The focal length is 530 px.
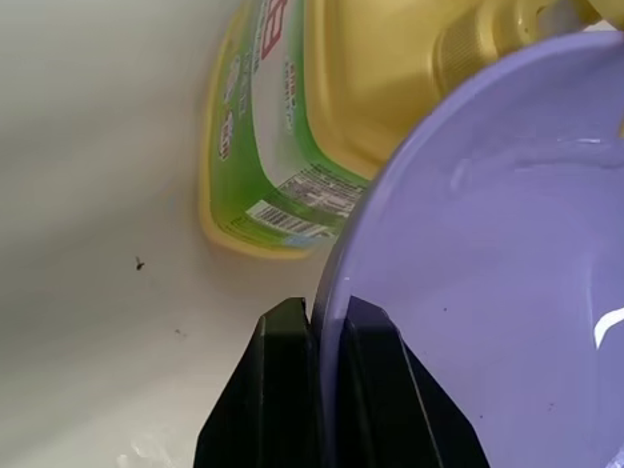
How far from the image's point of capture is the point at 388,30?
140 millimetres

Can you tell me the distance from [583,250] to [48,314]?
0.202 m

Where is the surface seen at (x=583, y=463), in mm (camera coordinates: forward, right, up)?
(141, 74, -62)

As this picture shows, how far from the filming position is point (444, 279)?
124 millimetres

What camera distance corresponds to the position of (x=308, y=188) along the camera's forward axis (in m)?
0.166

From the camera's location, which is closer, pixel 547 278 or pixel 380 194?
pixel 380 194

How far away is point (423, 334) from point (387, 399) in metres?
0.058

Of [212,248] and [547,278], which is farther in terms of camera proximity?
[212,248]

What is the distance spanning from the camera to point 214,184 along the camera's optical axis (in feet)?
0.737

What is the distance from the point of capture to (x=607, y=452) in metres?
0.143

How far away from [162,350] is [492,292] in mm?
160

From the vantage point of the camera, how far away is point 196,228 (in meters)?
0.253

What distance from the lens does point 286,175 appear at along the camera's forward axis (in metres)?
0.167

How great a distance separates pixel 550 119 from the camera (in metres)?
0.114

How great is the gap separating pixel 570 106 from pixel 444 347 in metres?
0.059

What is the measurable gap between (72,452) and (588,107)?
0.731 feet

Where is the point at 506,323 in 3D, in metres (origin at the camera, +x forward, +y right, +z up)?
(0.133, 0.049, -0.023)

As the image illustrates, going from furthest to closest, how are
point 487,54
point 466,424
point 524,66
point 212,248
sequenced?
point 212,248
point 487,54
point 524,66
point 466,424

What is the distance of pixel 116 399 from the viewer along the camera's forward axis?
8.84 inches

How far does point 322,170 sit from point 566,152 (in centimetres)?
6.3

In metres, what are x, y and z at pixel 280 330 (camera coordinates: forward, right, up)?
(0.074, -0.004, -0.014)

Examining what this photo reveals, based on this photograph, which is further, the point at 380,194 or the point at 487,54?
the point at 487,54

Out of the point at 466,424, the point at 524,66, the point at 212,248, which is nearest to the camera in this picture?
the point at 466,424
